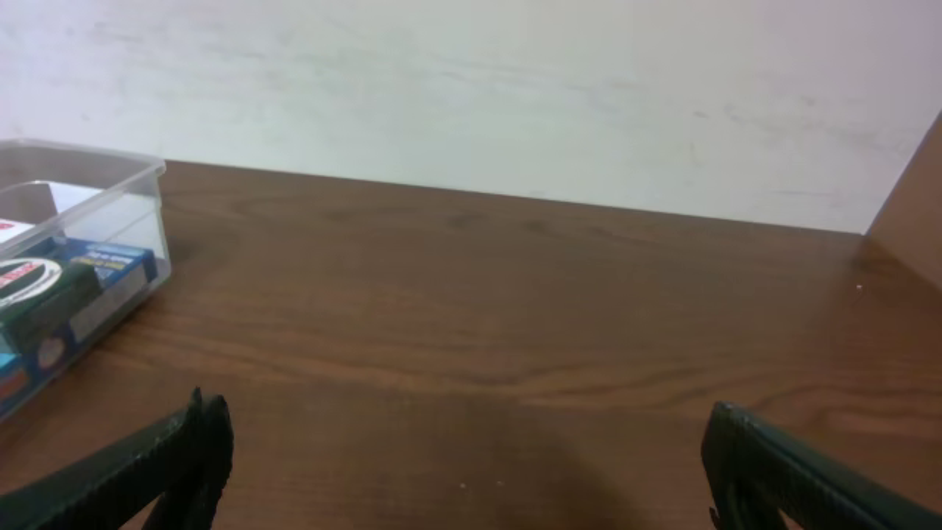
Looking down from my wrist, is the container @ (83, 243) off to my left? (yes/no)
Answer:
yes
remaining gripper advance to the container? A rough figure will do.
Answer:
approx. 0.21m
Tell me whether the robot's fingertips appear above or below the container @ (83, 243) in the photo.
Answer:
below
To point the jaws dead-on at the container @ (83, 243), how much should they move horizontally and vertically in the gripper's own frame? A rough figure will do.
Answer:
0.25m to the left, 0.05m down
